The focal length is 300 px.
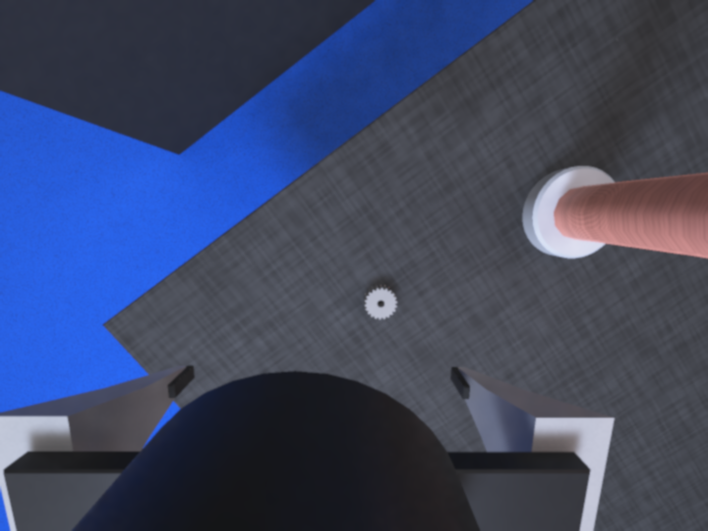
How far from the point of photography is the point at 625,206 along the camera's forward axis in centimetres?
21.6

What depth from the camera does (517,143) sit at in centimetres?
30.1

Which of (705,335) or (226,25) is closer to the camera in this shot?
(705,335)

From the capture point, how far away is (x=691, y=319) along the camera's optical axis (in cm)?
33.9

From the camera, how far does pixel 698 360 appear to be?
0.348m

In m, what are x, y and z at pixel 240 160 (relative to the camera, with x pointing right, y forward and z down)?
(-0.331, 0.876, -0.306)

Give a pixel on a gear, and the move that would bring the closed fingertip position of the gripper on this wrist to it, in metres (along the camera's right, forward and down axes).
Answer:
(383, 306), offset (0.042, 0.189, -0.001)

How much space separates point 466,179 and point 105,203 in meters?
1.029

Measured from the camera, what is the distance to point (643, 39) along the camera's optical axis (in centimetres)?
28.8

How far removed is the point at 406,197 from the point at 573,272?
0.660 feet

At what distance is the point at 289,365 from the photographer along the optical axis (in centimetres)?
33.3

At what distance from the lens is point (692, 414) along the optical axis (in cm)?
36.0

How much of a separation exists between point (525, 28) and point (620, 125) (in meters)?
0.136

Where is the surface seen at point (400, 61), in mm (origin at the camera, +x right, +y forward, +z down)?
(132, 845, -574)

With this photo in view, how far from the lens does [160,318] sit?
31.9 centimetres

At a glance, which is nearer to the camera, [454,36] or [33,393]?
[454,36]

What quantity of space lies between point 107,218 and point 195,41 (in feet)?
2.026
